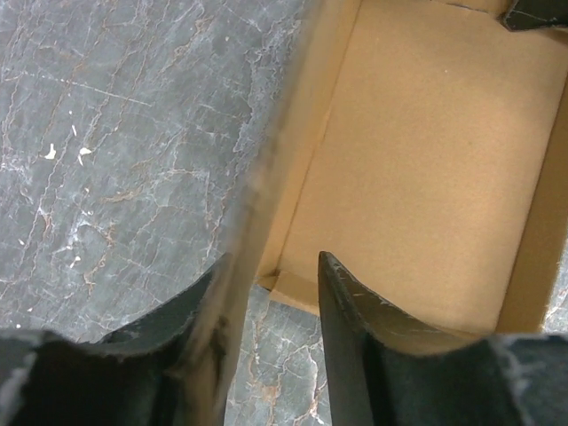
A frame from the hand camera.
<question>How far does the camera sit from the surface at (52, 222)? Round it. Spell it out.</question>
<answer>twenty-six centimetres</answer>
<question>How far does the surface at (323, 222) lie from the point of view of this shot? Round it. Spell it out.</question>
<answer>twenty-three centimetres</answer>
<question>Next, the distance between the surface at (167, 352) and the surface at (564, 53). Round it. Spell it out.</question>
<answer>twenty-seven centimetres</answer>
<question>Pick the farther one: the surface at (167, 352) or the surface at (445, 126).</question>
<answer>the surface at (445, 126)</answer>
